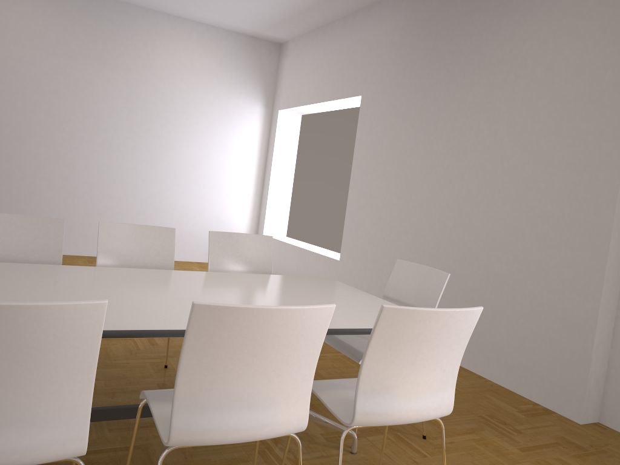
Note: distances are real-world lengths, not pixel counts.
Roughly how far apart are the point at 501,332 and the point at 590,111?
5.68 feet

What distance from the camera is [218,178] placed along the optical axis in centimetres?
815

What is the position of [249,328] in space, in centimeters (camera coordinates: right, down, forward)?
(-18, 32, 160)

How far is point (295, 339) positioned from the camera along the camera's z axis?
1.70m

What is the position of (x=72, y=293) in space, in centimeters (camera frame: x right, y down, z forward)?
(-100, 31, 227)

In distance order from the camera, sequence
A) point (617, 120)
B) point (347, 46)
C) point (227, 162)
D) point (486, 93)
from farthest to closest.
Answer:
point (227, 162), point (347, 46), point (486, 93), point (617, 120)

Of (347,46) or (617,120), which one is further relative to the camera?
(347,46)

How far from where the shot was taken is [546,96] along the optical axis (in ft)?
13.0

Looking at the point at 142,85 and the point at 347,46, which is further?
the point at 142,85

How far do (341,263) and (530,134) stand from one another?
279cm

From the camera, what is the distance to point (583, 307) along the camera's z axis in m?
3.56

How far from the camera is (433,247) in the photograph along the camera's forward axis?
4893 millimetres

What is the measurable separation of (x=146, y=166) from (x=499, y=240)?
5.20 meters

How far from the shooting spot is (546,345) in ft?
12.4

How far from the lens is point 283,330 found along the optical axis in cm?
165

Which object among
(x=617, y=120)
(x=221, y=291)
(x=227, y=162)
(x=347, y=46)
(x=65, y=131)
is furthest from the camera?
(x=227, y=162)

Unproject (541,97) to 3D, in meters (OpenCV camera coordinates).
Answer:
(1.73, -0.93, 4.00)

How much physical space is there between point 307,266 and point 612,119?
166 inches

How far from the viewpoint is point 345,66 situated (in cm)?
658

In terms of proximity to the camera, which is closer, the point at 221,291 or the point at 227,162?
the point at 221,291

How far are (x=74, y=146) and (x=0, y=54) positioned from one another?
1.38 m

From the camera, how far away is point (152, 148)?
766 cm

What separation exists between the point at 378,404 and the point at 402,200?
11.8ft
